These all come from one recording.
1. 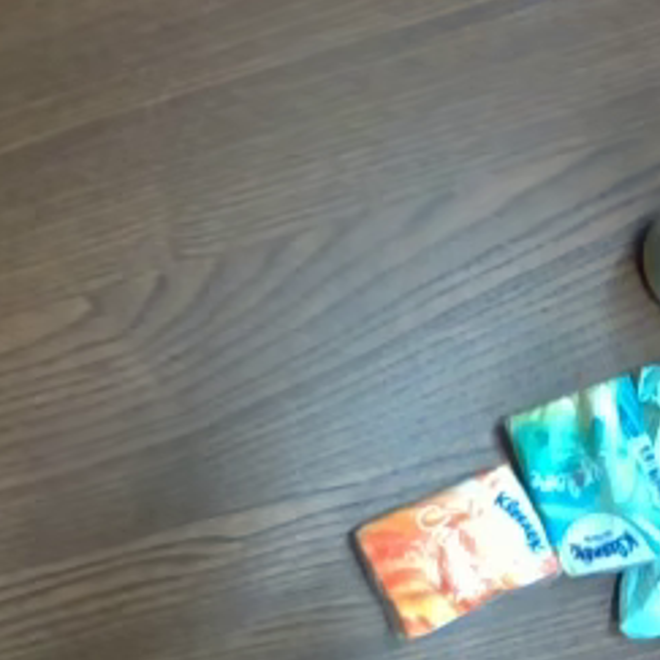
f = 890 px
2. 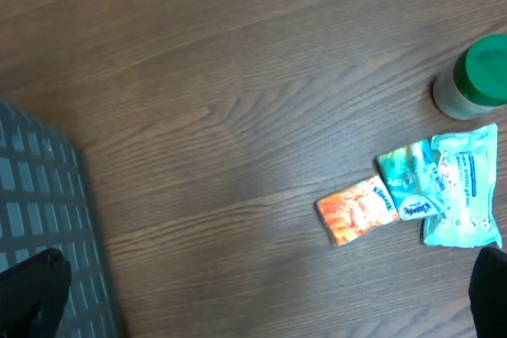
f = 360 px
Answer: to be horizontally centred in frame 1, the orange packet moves left.
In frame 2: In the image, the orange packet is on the right.
